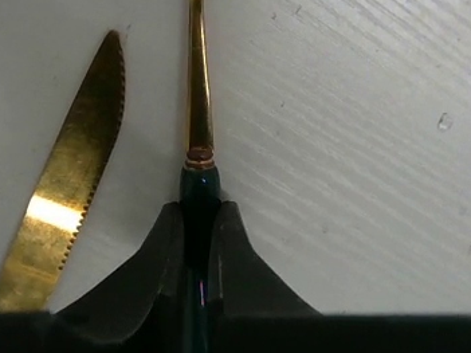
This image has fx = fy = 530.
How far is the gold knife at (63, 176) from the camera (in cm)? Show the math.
Actual size ~ 1.5 cm
Endpoints: (44, 168), (96, 190)
Size in pixels = sqrt((96 - 44)**2 + (190 - 168)**2) = 56 px
Depth = focal length * actual size / size in pixels = 530 * 1.5 / 56 = 14.2 cm
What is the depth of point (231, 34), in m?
0.14
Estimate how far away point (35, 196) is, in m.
0.15
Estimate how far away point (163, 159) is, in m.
0.15
